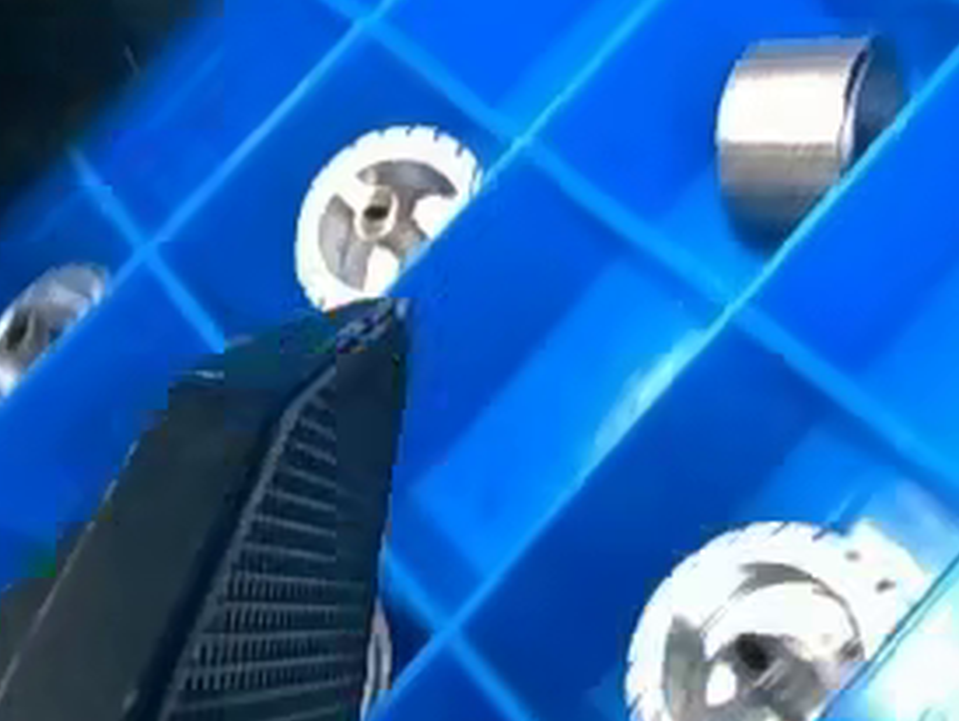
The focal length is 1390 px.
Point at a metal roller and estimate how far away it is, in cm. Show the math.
Location: (806, 106)
Opposite edges: (723, 194), (864, 38)
Span in the image = sqrt((864 - 723)**2 + (194 - 38)**2) = 210 px
True span ~ 3.3 cm
Depth = focal length * true span / span in the image = 1390 * 3.3 / 210 = 21.8 cm
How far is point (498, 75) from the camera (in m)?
0.264
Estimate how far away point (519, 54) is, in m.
0.265
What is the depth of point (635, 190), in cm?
23.4
